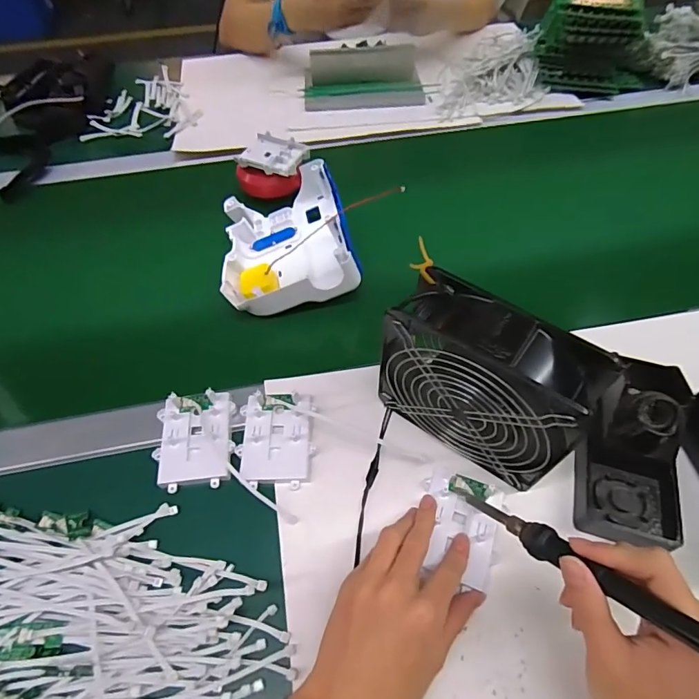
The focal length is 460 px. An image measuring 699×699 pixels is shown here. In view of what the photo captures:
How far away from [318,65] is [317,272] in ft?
1.439

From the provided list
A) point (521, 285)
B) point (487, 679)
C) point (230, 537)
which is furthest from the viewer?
point (521, 285)

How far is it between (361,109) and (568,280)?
2.292ft

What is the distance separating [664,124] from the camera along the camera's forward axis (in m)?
0.896

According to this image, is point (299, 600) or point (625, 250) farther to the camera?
point (625, 250)

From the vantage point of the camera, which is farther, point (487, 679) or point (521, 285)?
point (521, 285)

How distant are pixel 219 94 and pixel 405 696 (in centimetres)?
84.3

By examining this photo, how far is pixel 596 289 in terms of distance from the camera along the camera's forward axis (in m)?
1.133

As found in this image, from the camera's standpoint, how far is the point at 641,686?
9.64 inches

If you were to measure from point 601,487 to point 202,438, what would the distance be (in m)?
0.346

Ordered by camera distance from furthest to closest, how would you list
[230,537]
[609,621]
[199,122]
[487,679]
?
1. [199,122]
2. [230,537]
3. [487,679]
4. [609,621]

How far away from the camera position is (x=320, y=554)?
361 mm

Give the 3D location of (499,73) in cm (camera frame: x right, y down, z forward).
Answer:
(24.5, -45.1, 74.5)

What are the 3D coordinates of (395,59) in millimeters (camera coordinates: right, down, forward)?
(75, -477, 749)

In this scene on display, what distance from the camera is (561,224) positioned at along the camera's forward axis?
1.079 metres

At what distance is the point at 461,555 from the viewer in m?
0.339

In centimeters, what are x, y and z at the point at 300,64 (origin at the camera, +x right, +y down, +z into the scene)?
(-8.7, -50.2, 80.4)

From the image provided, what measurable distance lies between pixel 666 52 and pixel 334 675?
38.08 inches

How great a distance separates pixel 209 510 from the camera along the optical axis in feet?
1.258

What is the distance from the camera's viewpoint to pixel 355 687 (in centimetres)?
27.0

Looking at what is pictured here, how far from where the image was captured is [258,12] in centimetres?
86.7

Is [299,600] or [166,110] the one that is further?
[166,110]

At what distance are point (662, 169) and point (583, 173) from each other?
0.146m
